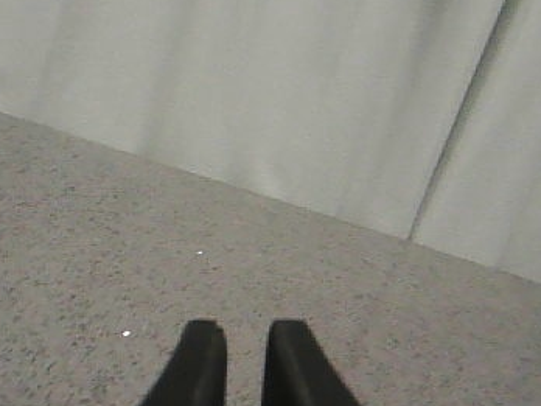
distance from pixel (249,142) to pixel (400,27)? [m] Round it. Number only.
0.16
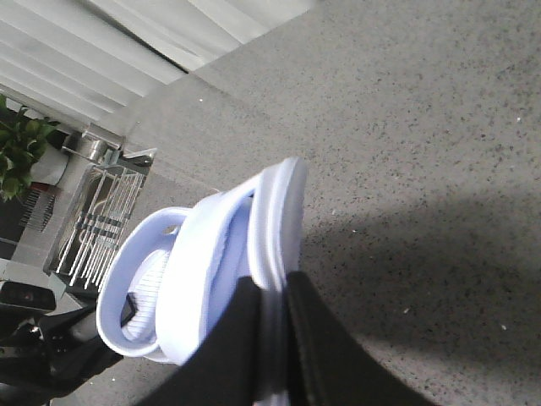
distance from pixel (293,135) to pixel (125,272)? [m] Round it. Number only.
0.25
